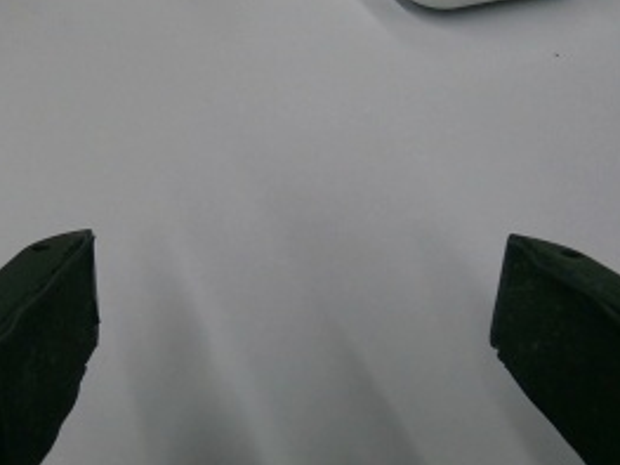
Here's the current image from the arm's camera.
> Would you say pixel [12, 131] or pixel [354, 395] is farther from the camera?
Looking at pixel [12, 131] and pixel [354, 395], the one further back is pixel [12, 131].
> Would you say pixel [472, 409] or pixel [449, 256] is farther from the camera?
Looking at pixel [472, 409] and pixel [449, 256], the one further back is pixel [449, 256].
> what is distance of pixel [397, 326] to the camera
I need it in cm.
In camera coordinates, pixel [397, 326] has a depth of 14.6 centimetres.
> Could you check if pixel [347, 421] is closer to the camera than 20 centimetres?
yes
> How far is pixel [482, 435] from me, looking through this camera? I need it in cm.
The estimated depth of pixel [482, 435] from the camera is 13.2 centimetres.
